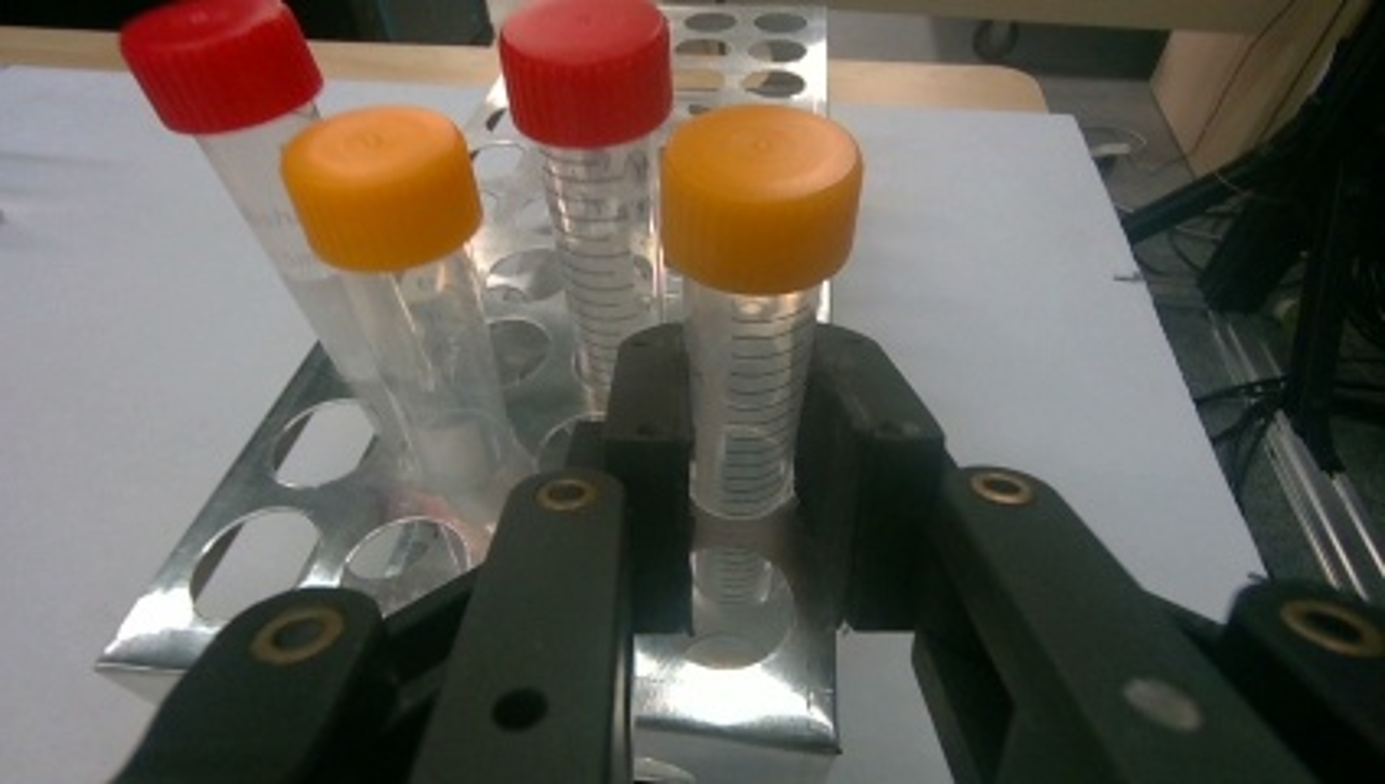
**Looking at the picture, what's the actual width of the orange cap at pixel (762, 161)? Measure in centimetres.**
1.7 cm

